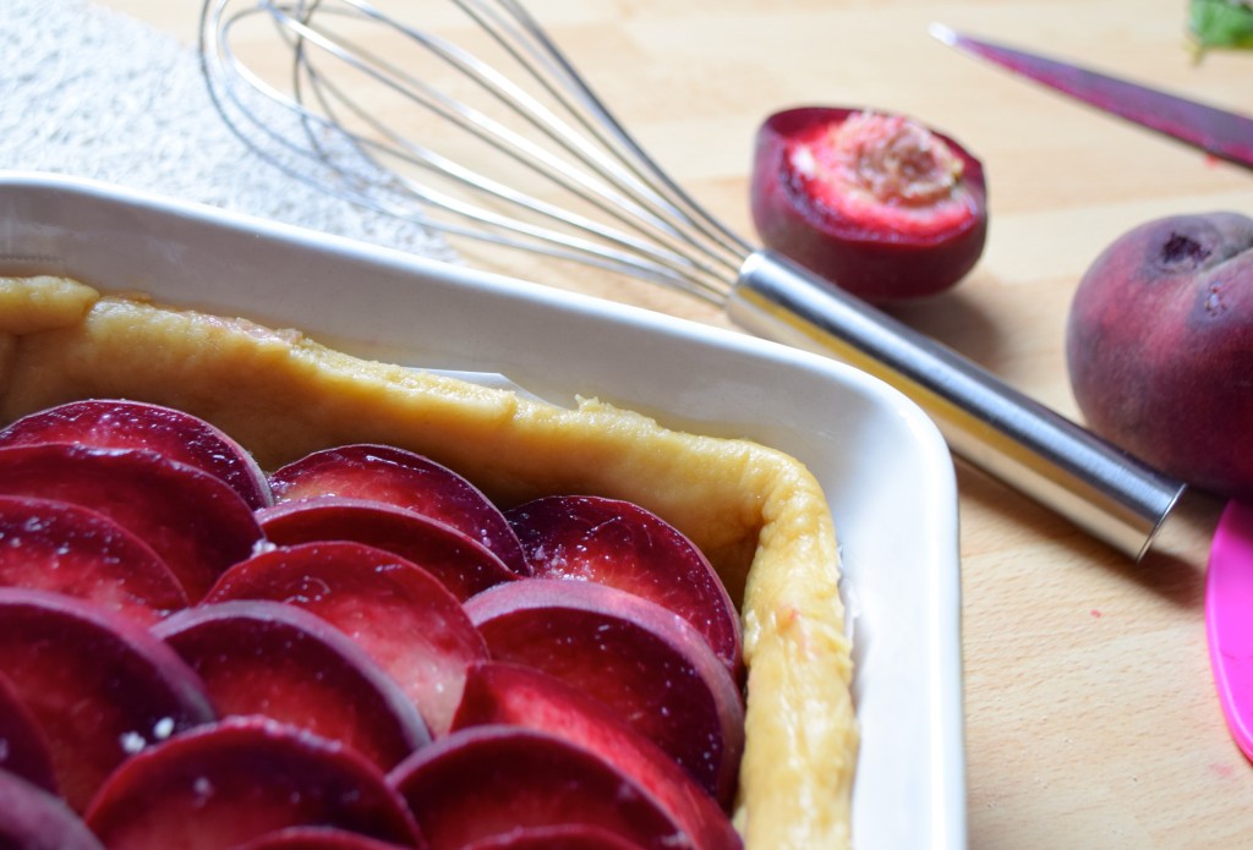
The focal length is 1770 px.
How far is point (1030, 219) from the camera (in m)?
0.545
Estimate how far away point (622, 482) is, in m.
0.354
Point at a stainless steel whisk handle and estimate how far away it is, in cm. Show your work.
Pixel: (963, 405)
Edge pixels: (742, 269), (1159, 525)
Apparent size = √((1159 - 742)² + (525 - 269)²) = 489 px
Physical size ≈ 12.0 cm
Depth = focal length · physical size / apparent size = 1770 · 12.0 / 489 = 43.4 cm
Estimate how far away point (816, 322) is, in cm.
45.2
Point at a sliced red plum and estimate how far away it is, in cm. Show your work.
Pixel: (372, 614)
Edge pixels: (260, 553), (468, 664)
Apparent size = √((468 - 260)² + (664 - 553)²) = 236 px
Physical size ≈ 4.2 cm
Depth = focal length · physical size / apparent size = 1770 · 4.2 / 236 = 31.5 cm
